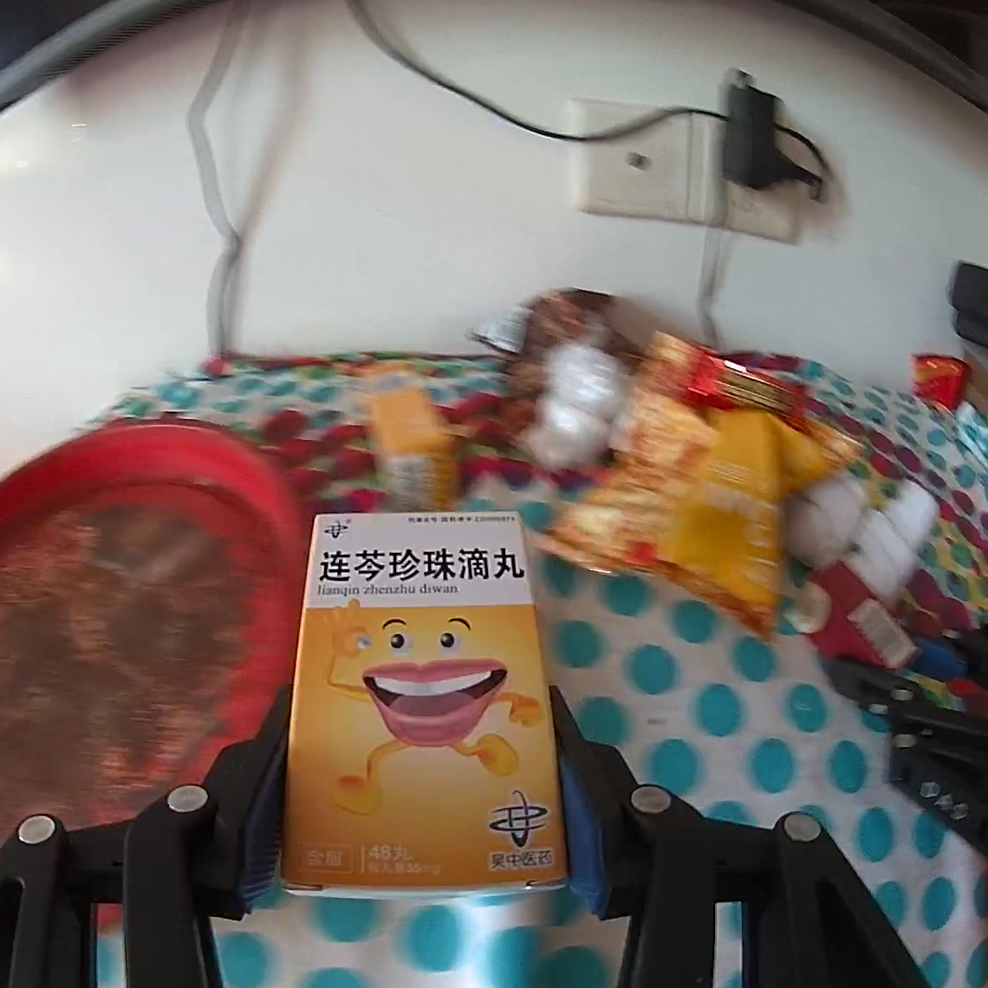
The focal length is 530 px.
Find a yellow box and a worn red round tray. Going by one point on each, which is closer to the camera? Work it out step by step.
Yellow box: pixel (419, 743), depth: about 9.4 cm
Worn red round tray: pixel (97, 626), depth: about 24.9 cm
Depths: 9.4 < 24.9
Closer to the camera: yellow box
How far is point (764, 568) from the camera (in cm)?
18.1
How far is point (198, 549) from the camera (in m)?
0.280
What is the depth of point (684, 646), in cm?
21.0
